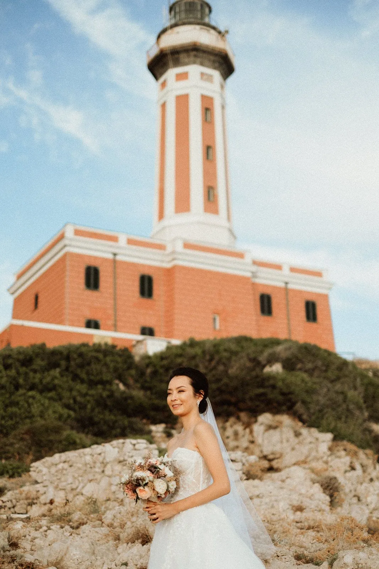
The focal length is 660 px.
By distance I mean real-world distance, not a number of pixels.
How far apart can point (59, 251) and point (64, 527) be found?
16916 millimetres

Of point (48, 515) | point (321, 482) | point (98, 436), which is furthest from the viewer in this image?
point (98, 436)

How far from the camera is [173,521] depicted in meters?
4.27

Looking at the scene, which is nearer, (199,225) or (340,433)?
(340,433)

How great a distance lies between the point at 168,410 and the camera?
58.2 ft

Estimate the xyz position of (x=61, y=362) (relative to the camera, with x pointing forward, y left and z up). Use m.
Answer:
(18.14, 3.54, -2.14)

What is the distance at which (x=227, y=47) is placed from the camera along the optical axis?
31062 millimetres

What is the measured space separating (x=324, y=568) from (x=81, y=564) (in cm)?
295

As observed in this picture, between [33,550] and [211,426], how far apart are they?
5065 mm

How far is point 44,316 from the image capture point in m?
25.7

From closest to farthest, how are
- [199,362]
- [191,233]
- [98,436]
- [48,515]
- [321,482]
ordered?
[48,515] → [321,482] → [98,436] → [199,362] → [191,233]

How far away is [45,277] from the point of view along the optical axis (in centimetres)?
2647

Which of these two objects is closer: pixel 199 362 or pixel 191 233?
pixel 199 362

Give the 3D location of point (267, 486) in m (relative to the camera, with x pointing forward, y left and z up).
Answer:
(11.98, -1.43, -3.68)

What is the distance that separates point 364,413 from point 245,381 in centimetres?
381

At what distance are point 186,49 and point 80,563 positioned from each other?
1033 inches

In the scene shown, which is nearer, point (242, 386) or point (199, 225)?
point (242, 386)

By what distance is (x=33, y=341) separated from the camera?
829 inches

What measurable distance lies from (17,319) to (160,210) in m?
7.85

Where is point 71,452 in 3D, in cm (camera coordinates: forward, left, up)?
(1310, 234, -334)

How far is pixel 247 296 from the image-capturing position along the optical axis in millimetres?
27562

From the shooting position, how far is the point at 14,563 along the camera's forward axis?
771 cm

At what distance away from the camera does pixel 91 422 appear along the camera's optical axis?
649 inches
